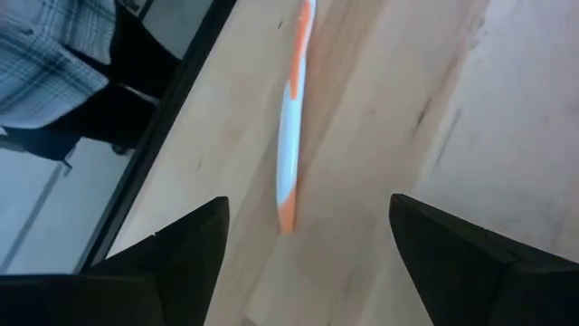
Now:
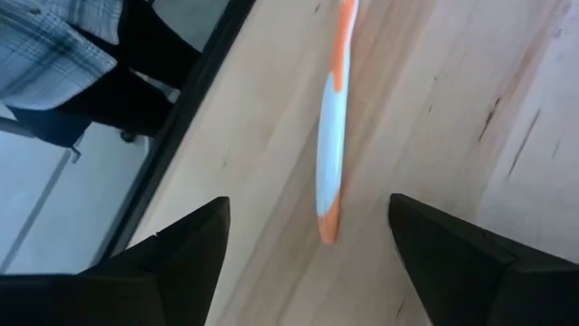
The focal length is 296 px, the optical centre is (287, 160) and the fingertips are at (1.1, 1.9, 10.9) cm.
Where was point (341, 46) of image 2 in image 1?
[297, 58]
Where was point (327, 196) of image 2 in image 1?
[285, 191]
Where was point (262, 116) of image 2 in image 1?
[233, 121]
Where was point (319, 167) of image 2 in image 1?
[279, 166]
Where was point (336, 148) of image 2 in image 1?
[292, 149]
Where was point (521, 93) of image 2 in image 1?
[446, 94]
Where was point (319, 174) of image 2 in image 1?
[279, 172]
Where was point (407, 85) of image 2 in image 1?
[354, 91]
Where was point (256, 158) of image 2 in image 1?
[227, 160]
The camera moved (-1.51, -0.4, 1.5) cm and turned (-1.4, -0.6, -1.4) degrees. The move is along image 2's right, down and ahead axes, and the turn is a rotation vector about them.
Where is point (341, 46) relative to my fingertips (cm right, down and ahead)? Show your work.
In image 1: (297, 58)
Lens distortion: small
With the camera's turn undone = (297, 58) rotated by (1.4, 0.6, 1.4) degrees = (303, 50)
Shift in x = 303 - 341 = -38 px
Pixels from centre = 303 - 287 = 16 px
Depth = (focal length * move right - pixels from centre * move ahead) / shift = (296 * (-1.51) - 16 * 1.5) / (-38) = (-446.96 - 24) / (-38) = -470.96 / (-38) = 12.4 cm
Right of the camera = (x - centre x) * depth / focal length = (341 - 287) * 12.4 / 296 = 2.3 cm
Down from the camera = (y - centre y) * depth / focal length = (46 - 160) * 12.4 / 296 = -4.8 cm
Offset = (right, down, depth) - fingertips = (2.3, -4.8, 12.4) - (1.1, 1.9, 10.9) = (1.2, -6.7, 1.5) cm
Would the fingertips close on that exact spot? no
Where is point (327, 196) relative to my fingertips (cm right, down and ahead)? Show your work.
In image 1: (285, 191)
Lens distortion: small
With the camera's turn undone = (285, 191) rotated by (1.4, 0.6, 1.4) degrees = (287, 184)
Shift in x = 287 - 327 = -40 px
Pixels from centre = 287 - 287 = 0 px
Depth = (focal length * move right - pixels from centre * move ahead) / shift = (296 * (-1.51) - 0 * 1.5) / (-40) = (-446.96 - 0) / (-40) = -446.96 / (-40) = 11.2 cm
Right of the camera = (x - centre x) * depth / focal length = (327 - 287) * 11.2 / 296 = 1.5 cm
Down from the camera = (y - centre y) * depth / focal length = (196 - 160) * 11.2 / 296 = 1.4 cm
Offset = (right, down, depth) - fingertips = (1.5, 1.4, 11.2) - (1.1, 1.9, 10.9) = (0.4, -0.5, 0.3) cm
Would the fingertips close on that exact spot? yes
